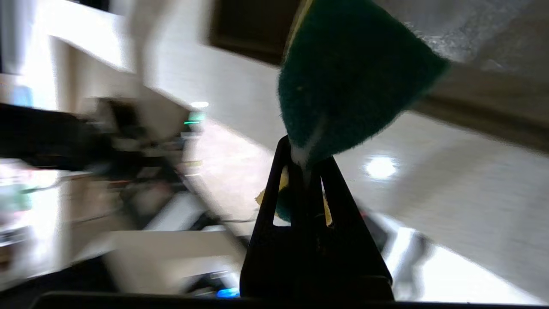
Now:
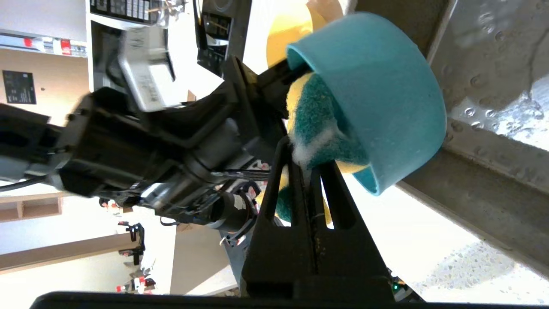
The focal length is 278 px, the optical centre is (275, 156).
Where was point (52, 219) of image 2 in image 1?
out of view
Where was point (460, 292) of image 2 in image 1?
[348, 153]
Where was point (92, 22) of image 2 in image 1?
out of view
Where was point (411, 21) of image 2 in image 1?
out of view
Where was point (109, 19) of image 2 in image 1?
out of view
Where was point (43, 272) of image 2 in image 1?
out of view
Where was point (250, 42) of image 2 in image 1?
out of view
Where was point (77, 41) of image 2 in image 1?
out of view
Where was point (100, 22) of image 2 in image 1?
out of view
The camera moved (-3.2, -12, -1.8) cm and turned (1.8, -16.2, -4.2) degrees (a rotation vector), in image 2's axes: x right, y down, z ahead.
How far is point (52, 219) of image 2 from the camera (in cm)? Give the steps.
Match in image 1: out of view, so can't triangulate
Depth by eye ≈ 415.8 cm
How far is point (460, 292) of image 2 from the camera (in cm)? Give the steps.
Match in image 1: (348, 153)
Lens distortion: small
Without the rotation = (348, 153) rotated by (-1.8, 16.2, 4.2) degrees = (441, 171)
Disparity in y = 171 - 292 = -121 px
Pixels from centre = 171 - 156 = 15 px
Depth = (focal length · move down - pixels from centre · move ahead) / disparity = (278 · (-12) - 15 · (-1.8)) / (-121) = (-3336 - (-27)) / (-121) = -3309 / (-121) = 27.3 cm
